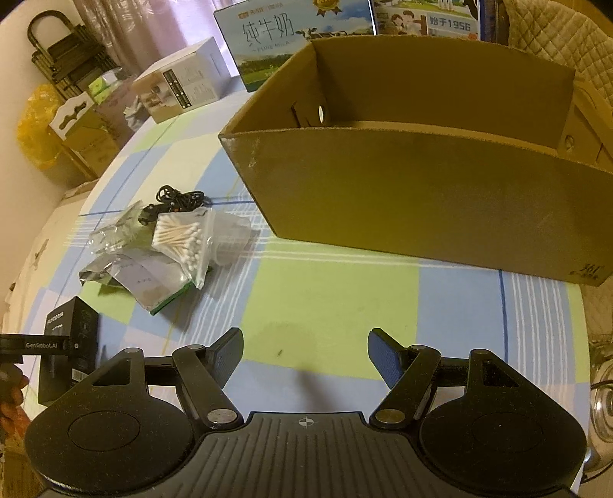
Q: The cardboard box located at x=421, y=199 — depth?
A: 0.17 meters.
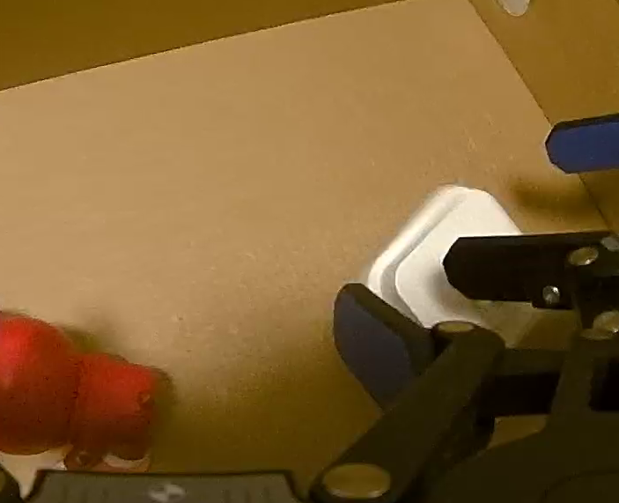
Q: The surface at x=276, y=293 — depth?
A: 0.26 meters.
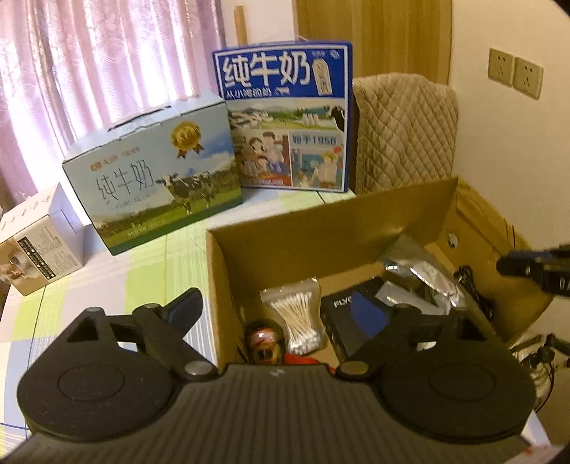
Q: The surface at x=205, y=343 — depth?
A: 0.30 meters.
